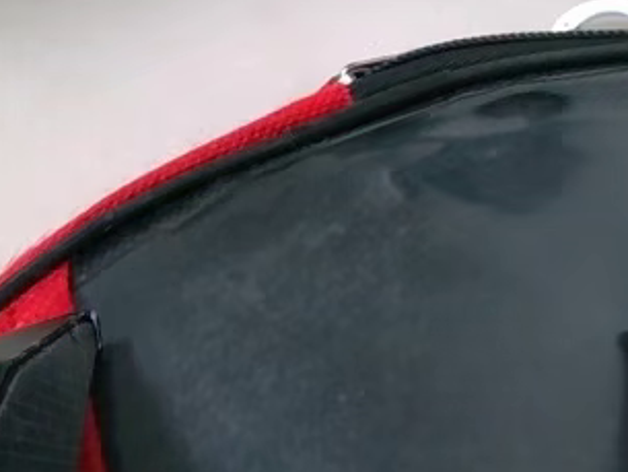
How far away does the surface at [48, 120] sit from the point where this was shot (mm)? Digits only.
142
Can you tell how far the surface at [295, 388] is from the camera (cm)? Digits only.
10.1
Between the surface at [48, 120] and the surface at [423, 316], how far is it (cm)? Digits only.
7.7
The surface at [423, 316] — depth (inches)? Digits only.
4.2
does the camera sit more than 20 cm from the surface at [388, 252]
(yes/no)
No.
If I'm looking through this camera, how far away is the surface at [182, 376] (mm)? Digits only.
102
